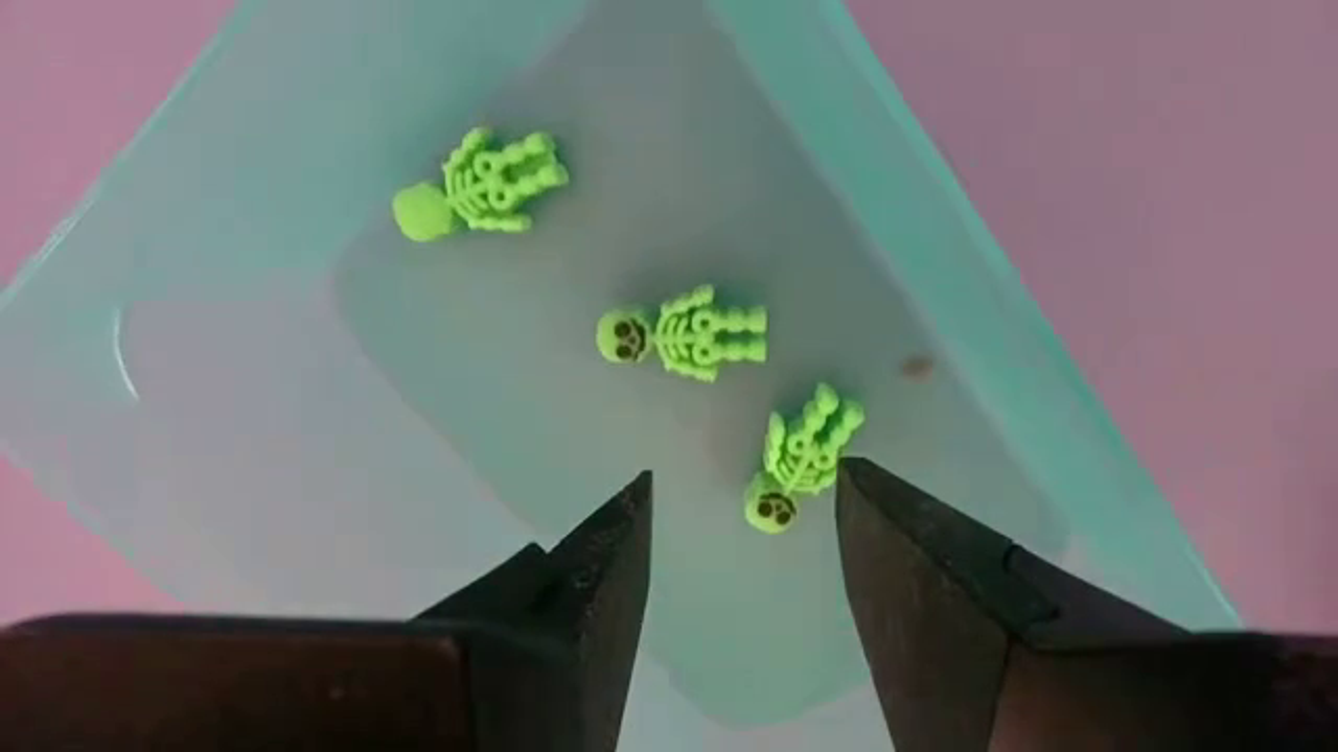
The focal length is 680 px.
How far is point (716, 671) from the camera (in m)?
0.182
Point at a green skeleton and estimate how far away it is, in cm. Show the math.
Location: (699, 335)
Edge pixels: (596, 333), (764, 333)
Span in pixels = 764 - 596 = 168 px
Actual span ~ 3.5 cm
Distance = focal length * actual span / span in pixels = 680 * 3.5 / 168 = 14.2 cm
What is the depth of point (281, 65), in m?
0.141
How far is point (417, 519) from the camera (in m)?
0.176
